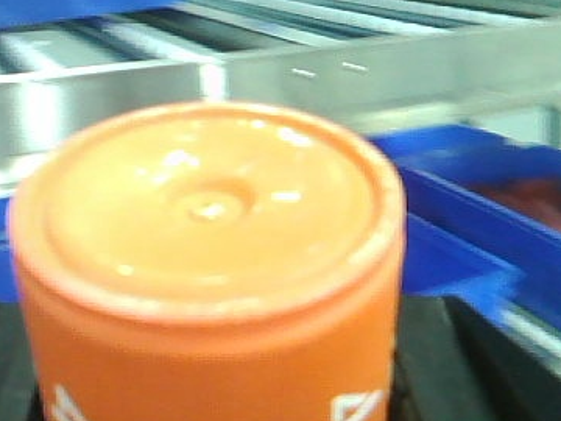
Which sits further from the lens, the orange capacitor at (206, 261) or pixel (497, 309)? Tell me briefly. -> Pixel (497, 309).
